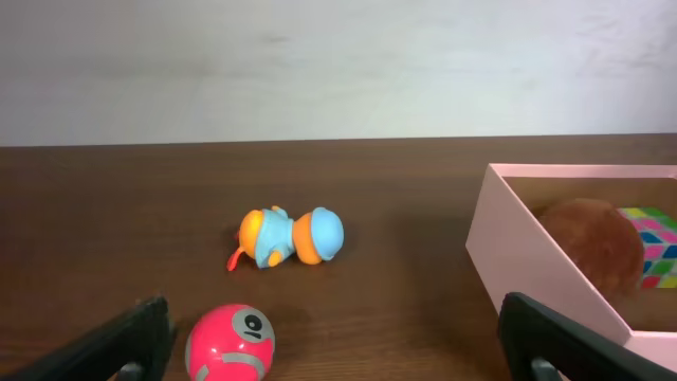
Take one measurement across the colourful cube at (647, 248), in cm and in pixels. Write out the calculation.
Actual span: about 7.8 cm
Opposite edges: (647, 207), (647, 287)
Span in the image = 287 - 207 = 80 px
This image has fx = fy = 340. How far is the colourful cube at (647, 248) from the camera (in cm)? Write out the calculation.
Distance = focal length * actual span / span in the image = 340 * 7.8 / 80 = 33.1 cm
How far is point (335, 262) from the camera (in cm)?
35.5
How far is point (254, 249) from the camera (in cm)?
33.2
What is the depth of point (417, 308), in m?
0.31
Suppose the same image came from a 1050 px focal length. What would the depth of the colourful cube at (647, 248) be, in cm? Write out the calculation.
Distance = focal length * actual span / span in the image = 1050 * 7.8 / 80 = 102.4 cm
